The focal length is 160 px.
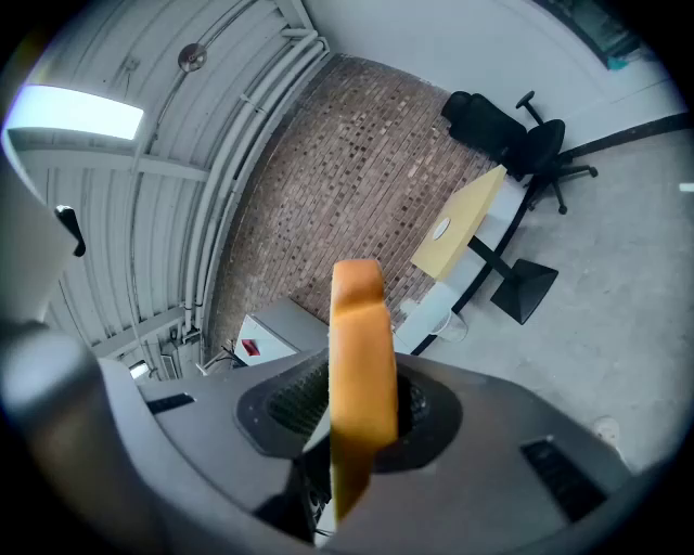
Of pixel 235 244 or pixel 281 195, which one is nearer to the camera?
pixel 281 195

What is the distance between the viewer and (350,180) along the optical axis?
137.6cm

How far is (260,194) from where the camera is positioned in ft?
5.171

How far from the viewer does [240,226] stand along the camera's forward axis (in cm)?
171.8

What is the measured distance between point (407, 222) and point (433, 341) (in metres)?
1.208

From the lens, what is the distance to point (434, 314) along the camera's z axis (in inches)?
57.82

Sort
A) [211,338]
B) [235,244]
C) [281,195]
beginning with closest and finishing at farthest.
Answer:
[281,195] → [235,244] → [211,338]

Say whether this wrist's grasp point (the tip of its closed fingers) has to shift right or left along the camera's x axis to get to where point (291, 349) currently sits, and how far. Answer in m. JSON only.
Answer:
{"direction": "left", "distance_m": 0.437}

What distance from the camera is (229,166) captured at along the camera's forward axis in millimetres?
1244

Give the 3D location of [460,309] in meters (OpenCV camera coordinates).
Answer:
(1.073, 0.349, 1.391)

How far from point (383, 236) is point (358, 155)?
2.603 feet

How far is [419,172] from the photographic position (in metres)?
1.245

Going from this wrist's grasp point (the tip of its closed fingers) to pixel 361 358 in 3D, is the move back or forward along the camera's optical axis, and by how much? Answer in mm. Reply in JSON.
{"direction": "back", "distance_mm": 31}

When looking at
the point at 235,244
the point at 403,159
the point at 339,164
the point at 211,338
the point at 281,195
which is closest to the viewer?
the point at 403,159

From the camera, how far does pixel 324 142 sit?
1.329 meters

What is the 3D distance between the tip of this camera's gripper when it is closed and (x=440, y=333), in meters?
1.350

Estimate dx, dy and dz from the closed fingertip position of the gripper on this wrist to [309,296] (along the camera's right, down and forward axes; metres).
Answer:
(-0.422, 0.194, 1.611)

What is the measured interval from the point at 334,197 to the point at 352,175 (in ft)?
0.885

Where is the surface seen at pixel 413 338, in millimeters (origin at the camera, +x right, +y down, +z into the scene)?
(662, 675, 1560)

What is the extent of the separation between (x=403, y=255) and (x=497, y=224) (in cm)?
94.7

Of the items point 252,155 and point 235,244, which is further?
point 235,244

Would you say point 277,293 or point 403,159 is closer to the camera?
point 403,159

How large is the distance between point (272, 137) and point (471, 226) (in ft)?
6.764

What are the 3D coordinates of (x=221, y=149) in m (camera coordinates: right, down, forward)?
(-1.188, -1.160, 1.065)

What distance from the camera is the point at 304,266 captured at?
5.422 ft

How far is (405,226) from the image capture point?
54.28 inches

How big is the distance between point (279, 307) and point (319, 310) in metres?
0.431
